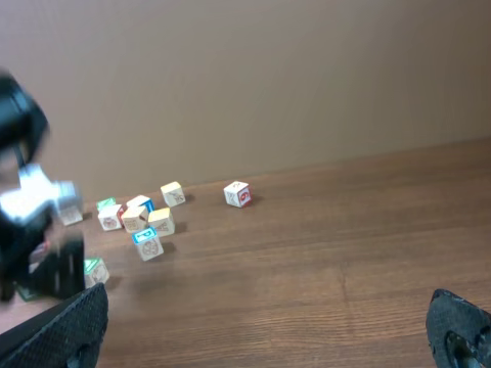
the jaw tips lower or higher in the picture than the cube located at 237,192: Lower.
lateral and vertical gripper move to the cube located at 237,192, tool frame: 5 cm to the left; 16 cm down.
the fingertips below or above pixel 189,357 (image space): Above.
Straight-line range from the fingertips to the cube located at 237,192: 43 cm.
